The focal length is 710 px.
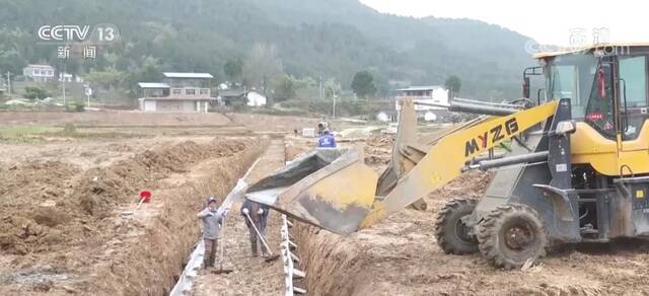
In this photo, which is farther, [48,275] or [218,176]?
[218,176]

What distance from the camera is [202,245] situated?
45.8ft

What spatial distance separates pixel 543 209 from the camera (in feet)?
29.9

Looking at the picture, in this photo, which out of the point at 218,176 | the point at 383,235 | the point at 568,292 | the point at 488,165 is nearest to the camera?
the point at 568,292

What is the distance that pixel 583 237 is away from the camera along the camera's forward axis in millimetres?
9320

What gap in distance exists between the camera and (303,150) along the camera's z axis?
3331cm

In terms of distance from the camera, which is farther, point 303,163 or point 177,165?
point 177,165

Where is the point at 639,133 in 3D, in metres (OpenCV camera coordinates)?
(4.06, -0.19, 9.18)

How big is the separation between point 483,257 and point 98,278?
16.5ft

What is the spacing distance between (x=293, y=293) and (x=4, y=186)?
9.12 meters

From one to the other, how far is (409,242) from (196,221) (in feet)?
25.3

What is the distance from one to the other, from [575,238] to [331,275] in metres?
3.69

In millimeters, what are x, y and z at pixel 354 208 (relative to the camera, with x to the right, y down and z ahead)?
(355, 715, 8445)

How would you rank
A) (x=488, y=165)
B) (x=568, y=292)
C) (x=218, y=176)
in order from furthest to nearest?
1. (x=218, y=176)
2. (x=488, y=165)
3. (x=568, y=292)

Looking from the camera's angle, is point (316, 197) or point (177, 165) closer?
point (316, 197)

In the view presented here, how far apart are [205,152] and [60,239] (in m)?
21.5

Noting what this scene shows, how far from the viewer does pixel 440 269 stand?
29.8ft

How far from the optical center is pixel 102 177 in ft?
59.4

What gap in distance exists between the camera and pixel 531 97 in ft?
34.9

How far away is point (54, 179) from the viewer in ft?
60.7

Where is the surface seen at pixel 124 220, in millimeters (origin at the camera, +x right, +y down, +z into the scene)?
(-3910, 1416, 13906)

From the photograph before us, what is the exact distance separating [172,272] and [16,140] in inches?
1149

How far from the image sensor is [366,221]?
8.49 m
